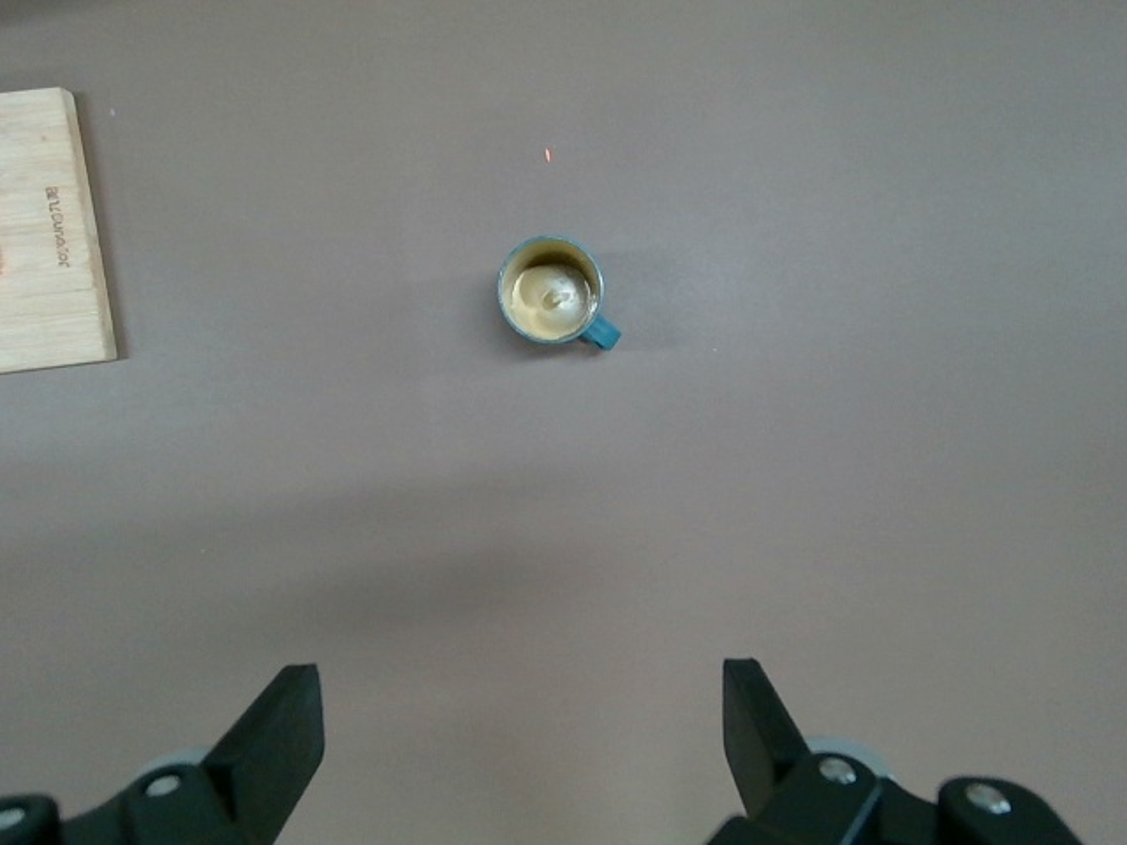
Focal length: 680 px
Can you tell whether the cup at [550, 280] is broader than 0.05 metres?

Yes

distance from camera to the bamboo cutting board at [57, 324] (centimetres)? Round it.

62 centimetres

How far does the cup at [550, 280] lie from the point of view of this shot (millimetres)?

622 millimetres

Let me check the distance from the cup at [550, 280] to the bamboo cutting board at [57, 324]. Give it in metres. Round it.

0.45 metres

